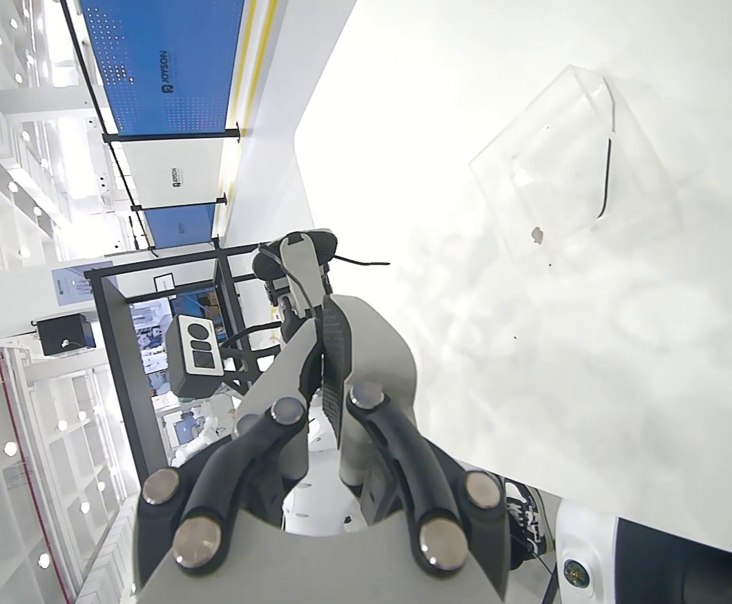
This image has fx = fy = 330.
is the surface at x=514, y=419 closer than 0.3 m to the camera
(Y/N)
N
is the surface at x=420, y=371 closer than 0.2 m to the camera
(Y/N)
N
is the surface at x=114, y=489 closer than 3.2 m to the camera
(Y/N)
N
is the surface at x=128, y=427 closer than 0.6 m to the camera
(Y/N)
N
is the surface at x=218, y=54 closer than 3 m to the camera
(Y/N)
Y
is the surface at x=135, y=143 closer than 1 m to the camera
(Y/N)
N
